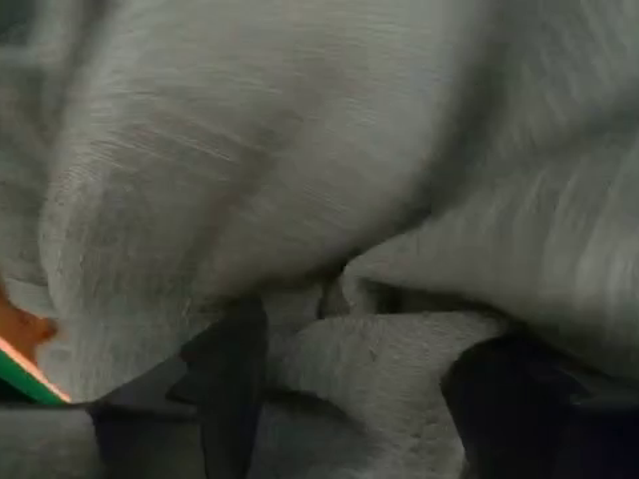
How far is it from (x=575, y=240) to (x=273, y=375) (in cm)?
6.6

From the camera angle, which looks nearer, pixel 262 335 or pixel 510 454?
pixel 510 454

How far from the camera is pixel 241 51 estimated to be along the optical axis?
7.6 cm

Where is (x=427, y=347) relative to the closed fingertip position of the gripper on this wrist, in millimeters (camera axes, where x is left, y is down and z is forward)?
(-15, 2, -22)

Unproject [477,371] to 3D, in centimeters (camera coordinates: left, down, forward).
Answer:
(-2.9, 2.5, 8.0)

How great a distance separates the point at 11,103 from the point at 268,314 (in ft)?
0.244

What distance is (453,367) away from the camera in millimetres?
88

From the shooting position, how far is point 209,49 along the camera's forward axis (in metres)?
0.077

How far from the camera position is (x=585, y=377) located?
0.214ft

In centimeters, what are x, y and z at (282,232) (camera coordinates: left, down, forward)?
(0.8, -0.2, 9.1)

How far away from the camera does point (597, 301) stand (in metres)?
0.069

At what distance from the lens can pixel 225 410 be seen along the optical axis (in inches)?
2.66

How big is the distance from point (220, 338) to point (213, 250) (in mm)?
25

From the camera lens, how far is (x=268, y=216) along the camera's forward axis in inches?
3.57

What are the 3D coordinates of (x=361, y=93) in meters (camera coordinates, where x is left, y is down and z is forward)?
(-0.007, -0.026, 0.078)

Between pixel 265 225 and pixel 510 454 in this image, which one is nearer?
pixel 510 454

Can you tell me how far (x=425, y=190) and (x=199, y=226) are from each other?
0.048m

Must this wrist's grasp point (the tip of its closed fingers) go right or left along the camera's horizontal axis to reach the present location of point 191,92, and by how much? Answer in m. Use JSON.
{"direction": "left", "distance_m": 0.031}

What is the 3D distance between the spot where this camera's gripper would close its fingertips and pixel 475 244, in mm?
42

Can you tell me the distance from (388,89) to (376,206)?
0.86 inches

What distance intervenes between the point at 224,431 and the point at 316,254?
0.130 ft

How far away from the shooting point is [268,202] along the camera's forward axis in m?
0.090

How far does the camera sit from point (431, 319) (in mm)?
89

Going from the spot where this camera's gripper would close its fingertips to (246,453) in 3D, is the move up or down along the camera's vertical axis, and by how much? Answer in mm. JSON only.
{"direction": "down", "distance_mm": 21}
